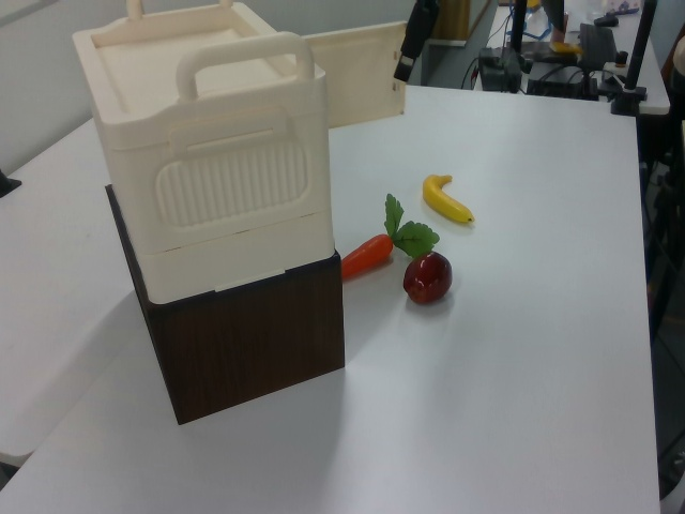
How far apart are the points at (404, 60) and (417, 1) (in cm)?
9.0
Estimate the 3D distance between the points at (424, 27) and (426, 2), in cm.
3.9
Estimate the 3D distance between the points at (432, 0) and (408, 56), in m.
0.077
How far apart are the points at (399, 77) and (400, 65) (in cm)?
2.1
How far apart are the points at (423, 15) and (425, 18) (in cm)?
0.5
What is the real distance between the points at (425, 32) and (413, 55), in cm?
3.3
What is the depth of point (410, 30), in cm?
86.1
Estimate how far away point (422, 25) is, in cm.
85.6
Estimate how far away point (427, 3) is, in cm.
86.9
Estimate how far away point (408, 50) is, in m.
0.875
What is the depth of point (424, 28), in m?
0.857
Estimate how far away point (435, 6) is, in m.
0.872
